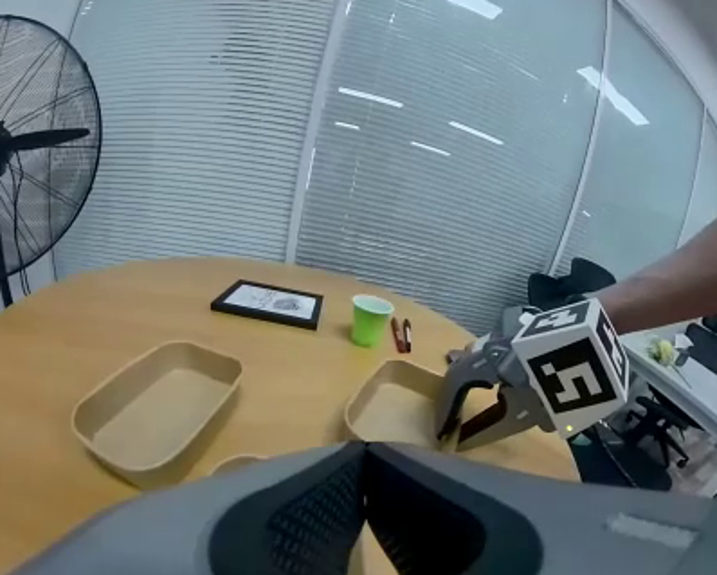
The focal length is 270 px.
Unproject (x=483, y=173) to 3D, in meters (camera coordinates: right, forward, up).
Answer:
(0.455, 0.918, 0.421)

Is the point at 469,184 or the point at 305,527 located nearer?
the point at 305,527

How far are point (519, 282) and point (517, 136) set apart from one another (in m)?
0.592

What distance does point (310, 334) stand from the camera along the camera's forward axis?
47.0cm

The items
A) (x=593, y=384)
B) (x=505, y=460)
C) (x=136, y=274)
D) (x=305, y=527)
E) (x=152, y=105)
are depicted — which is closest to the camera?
(x=305, y=527)

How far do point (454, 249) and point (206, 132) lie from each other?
3.172 ft

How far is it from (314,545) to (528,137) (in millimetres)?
1238

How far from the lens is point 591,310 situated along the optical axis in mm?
165

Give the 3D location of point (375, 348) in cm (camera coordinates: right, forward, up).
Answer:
(3.1, 47.4, -10.9)

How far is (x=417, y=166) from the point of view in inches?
35.18

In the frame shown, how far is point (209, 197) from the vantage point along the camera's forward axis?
0.846m

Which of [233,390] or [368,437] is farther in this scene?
[368,437]

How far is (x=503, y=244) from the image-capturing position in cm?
101.5

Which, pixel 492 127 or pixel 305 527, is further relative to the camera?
pixel 492 127

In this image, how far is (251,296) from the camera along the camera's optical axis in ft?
1.754

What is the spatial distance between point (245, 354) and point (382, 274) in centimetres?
70.0

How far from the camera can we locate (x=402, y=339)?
1.729ft

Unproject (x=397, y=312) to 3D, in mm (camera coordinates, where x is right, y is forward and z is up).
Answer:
(96, 666, -62)

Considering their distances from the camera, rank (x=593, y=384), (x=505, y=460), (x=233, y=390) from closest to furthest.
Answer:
1. (x=593, y=384)
2. (x=233, y=390)
3. (x=505, y=460)

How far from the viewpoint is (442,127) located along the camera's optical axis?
85.4 centimetres

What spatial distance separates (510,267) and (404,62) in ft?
2.848

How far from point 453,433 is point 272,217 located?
33.25 inches

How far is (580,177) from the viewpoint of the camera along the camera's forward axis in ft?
3.090
